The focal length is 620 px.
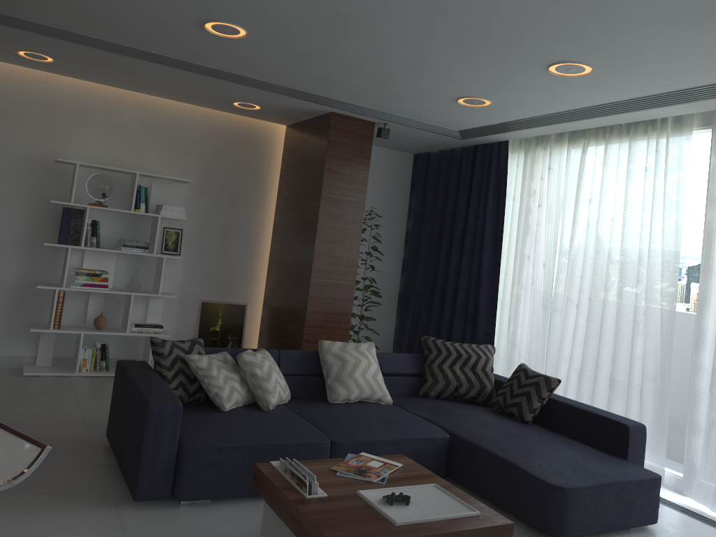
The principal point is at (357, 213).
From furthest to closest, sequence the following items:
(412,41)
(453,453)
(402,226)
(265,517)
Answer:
(402,226) → (453,453) → (412,41) → (265,517)

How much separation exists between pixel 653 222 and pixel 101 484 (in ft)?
12.8

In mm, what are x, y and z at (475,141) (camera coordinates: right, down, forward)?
(1145, -702, 6036)

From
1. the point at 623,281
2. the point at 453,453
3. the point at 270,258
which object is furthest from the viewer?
the point at 270,258

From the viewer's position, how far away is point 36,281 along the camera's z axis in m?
5.38

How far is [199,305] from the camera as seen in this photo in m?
6.06

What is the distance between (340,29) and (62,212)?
10.5 feet

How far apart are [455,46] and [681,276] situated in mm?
2381

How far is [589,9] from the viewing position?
9.22 feet

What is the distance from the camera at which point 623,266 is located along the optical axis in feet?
15.1

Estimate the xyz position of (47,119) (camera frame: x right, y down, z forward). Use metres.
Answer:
(-2.72, -0.83, 5.42)

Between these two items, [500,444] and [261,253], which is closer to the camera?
[500,444]

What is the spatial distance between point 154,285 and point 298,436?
2940 mm

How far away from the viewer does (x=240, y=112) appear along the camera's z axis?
600 centimetres

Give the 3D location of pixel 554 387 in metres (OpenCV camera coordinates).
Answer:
(1.34, 1.19, 4.23)

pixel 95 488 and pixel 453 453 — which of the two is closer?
pixel 95 488

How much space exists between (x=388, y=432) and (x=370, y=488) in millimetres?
1032

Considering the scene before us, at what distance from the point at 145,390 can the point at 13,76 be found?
139 inches

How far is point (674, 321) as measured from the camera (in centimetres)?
424

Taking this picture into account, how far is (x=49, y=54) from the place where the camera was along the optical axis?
186 inches

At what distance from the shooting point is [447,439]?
12.4ft

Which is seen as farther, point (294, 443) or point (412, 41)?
point (412, 41)

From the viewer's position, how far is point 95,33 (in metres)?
4.07
